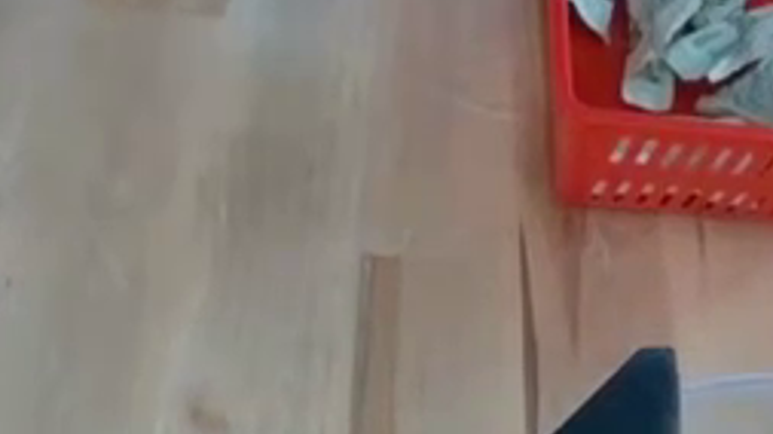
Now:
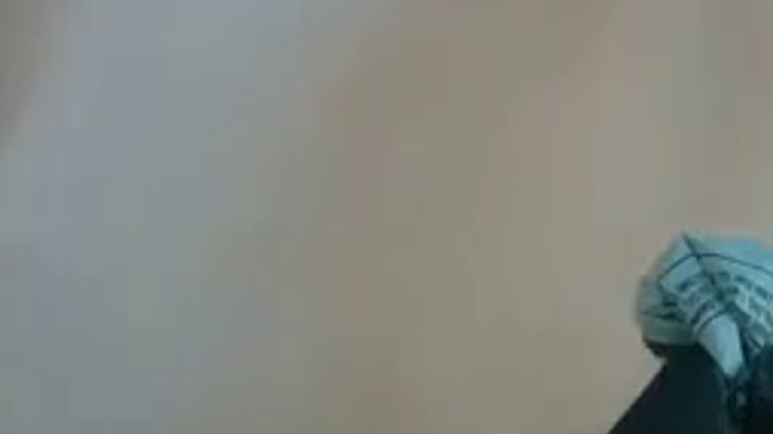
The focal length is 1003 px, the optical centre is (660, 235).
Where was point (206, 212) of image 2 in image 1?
out of view
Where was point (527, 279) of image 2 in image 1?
out of view
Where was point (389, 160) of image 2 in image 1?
out of view
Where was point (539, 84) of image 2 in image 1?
out of view
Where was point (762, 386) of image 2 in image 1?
on the gripper
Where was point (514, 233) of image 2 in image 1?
out of view
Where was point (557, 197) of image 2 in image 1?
out of view
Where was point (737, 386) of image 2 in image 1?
on the gripper
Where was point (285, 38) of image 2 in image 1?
out of view
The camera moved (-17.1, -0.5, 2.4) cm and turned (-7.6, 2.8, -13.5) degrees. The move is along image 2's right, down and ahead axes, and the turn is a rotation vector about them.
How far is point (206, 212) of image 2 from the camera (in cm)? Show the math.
In image 1: out of view, so can't triangulate
Depth ~ 14.1 cm
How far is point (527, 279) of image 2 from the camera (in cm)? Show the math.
In image 1: out of view, so can't triangulate
Depth ~ 15.9 cm
